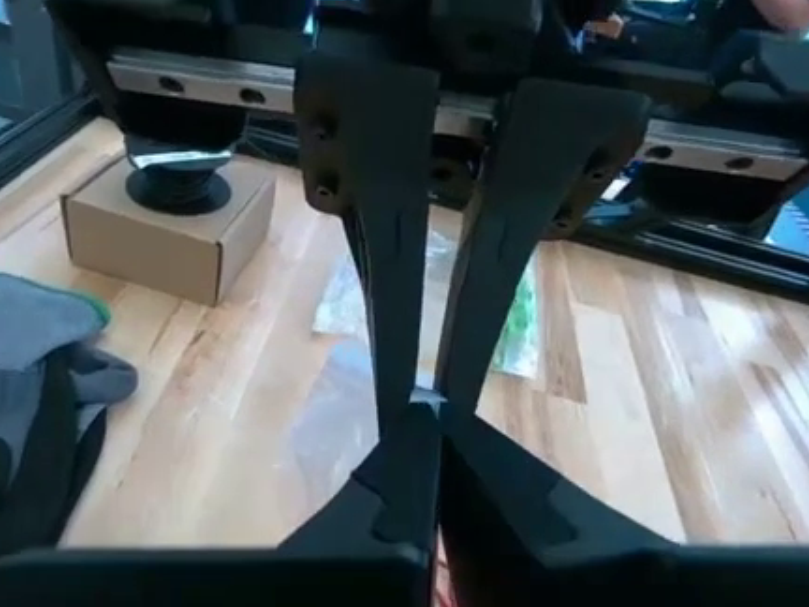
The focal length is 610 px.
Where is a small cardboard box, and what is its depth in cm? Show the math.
Pixel: (182, 255)
Endpoints: (65, 225), (265, 235)
Size in the image = √((265 - 65)² + (235 - 225)²) = 200 px
Real size ≈ 13.2 cm
Distance = focal length × real size / size in the image = 610 × 13.2 / 200 = 40.3 cm
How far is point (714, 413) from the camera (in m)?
0.436
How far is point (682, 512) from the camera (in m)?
0.359
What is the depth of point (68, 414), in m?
0.301
